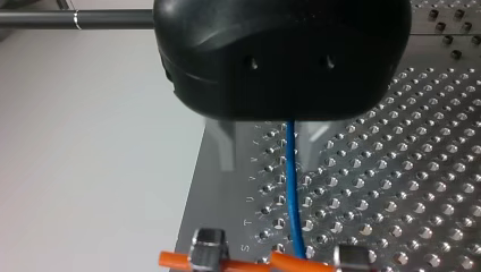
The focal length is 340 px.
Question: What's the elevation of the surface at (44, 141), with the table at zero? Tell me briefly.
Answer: It's 0.0 centimetres up.

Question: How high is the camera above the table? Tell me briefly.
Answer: The camera is at 23.2 centimetres.

